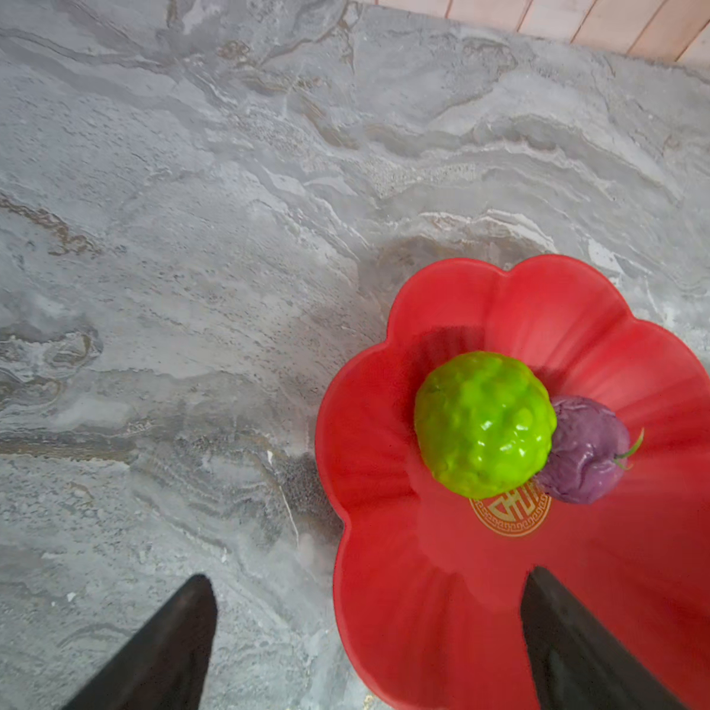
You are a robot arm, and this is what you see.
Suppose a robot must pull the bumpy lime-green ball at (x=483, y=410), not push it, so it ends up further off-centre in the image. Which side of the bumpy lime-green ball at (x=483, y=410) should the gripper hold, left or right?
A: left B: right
B
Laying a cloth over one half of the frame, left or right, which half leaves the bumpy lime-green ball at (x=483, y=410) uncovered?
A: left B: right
A
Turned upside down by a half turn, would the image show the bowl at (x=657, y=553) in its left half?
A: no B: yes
B
